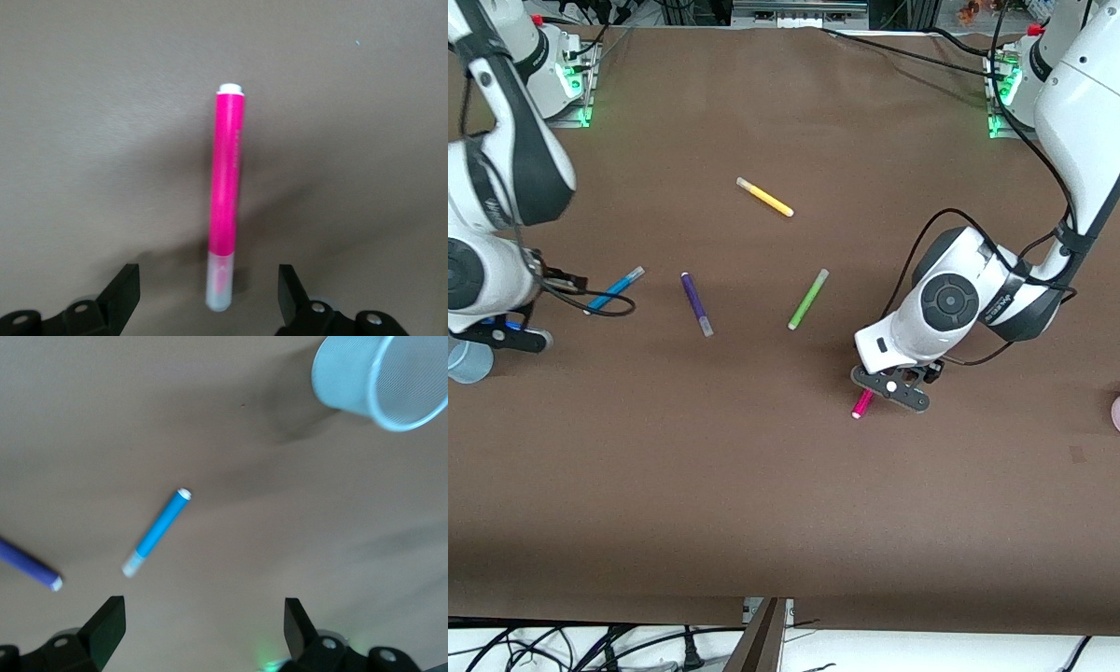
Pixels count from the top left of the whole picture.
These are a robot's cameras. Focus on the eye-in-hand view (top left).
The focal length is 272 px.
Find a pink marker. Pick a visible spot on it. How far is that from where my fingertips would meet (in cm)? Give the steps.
Where the fingertips would meet: at (209, 273), depth: about 16.4 cm
Pink marker: at (228, 203), depth: about 15.1 cm
Ahead = object depth - fingertip depth = 15.1 - 16.4 = -1.3 cm
Right of the fingertips: about 1.1 cm
Down from the fingertips: about -4.4 cm
Straight-line distance = sqrt(ahead^2 + right^2 + down^2) = sqrt((-1.3)^2 + 1.1^2 + (-4.4)^2) = 4.7 cm
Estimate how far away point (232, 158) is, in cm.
14.7
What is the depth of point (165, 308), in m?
0.170
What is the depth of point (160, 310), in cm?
17.0
